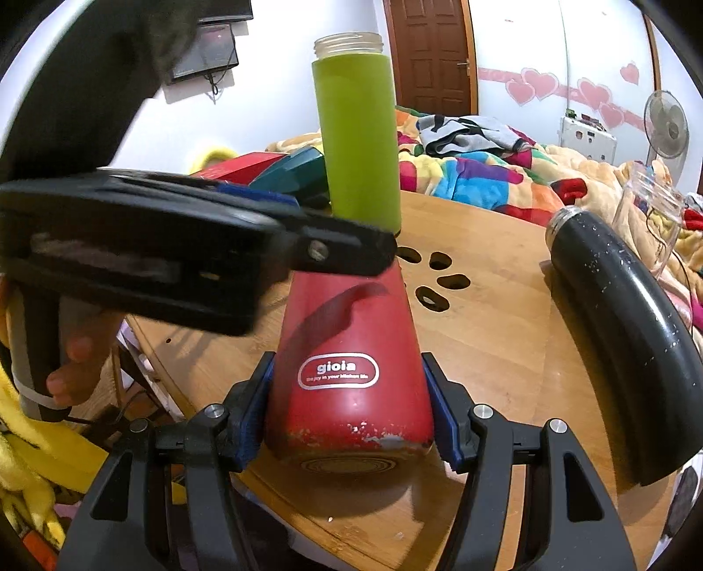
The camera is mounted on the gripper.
Point to the wooden table, then give the depth in cm. If something is missing from the image, reply "null". 496,351, 14.3 centimetres
What's the distance from my viewpoint to the point at 385,320? It's about 9.8 centimetres away.
